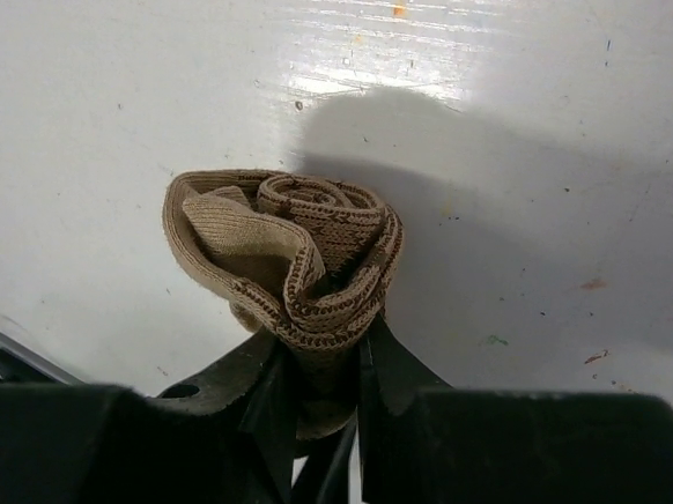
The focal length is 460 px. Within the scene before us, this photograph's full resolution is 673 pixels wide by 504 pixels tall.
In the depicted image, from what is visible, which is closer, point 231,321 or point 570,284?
point 570,284

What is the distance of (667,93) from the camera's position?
0.097 metres

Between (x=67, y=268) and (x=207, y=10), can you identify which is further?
(x=67, y=268)

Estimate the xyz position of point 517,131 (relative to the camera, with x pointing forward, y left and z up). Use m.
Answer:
(0.117, -0.047, 0.032)

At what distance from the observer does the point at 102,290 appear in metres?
0.282

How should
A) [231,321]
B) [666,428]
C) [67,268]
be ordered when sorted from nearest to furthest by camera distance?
1. [666,428]
2. [231,321]
3. [67,268]

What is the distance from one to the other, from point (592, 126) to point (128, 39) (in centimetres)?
15.6

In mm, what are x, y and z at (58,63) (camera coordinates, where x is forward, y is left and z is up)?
(192, 117, 79)

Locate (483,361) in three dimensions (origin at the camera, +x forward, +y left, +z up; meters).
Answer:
(0.163, -0.053, -0.039)

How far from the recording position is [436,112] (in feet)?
0.410

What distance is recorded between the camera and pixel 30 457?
31 millimetres

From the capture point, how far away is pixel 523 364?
15.5 cm

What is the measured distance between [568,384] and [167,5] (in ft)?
0.604

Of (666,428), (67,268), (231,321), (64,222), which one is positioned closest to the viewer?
(666,428)

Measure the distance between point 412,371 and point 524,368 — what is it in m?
0.089

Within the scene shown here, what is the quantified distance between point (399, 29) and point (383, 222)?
0.167ft

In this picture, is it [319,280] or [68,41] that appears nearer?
[319,280]

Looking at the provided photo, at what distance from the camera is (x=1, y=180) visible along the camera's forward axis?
272 mm

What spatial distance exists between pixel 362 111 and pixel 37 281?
0.297 metres

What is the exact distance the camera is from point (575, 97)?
0.350 ft

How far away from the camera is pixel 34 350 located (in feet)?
1.360

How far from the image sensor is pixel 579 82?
105mm

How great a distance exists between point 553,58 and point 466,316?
0.280 feet
